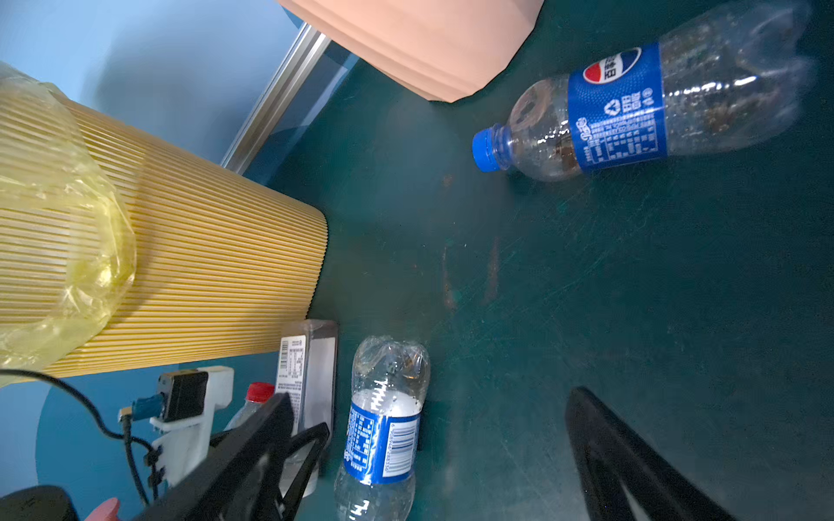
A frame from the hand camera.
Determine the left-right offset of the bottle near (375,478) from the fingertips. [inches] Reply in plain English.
The left/right gap between the gripper fingers and the bottle near (375,478) measures 1.2 inches to the left.
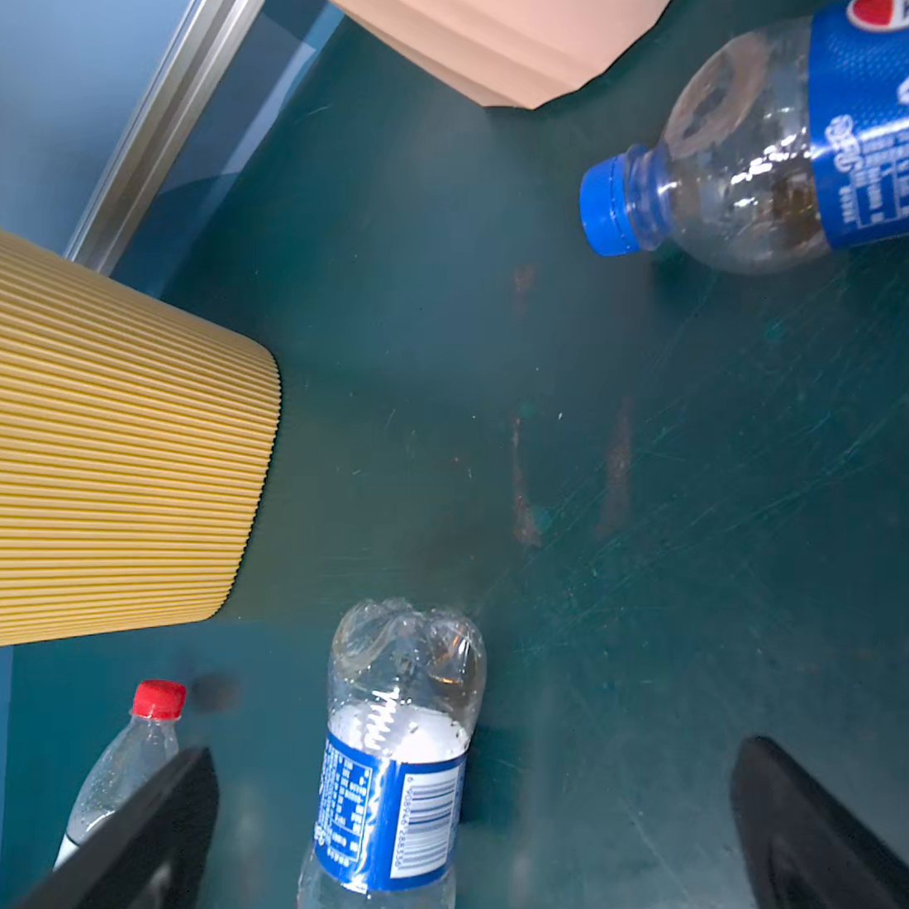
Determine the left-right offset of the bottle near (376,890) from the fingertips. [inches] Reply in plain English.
The left/right gap between the gripper fingers and the bottle near (376,890) measures 1.0 inches to the left.
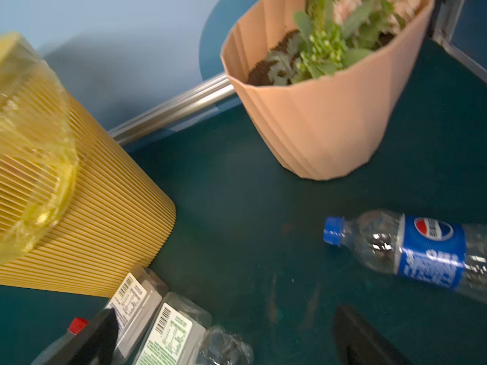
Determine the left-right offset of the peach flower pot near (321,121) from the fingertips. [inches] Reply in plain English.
The left/right gap between the gripper fingers and the peach flower pot near (321,121) measures 4.1 inches to the right.
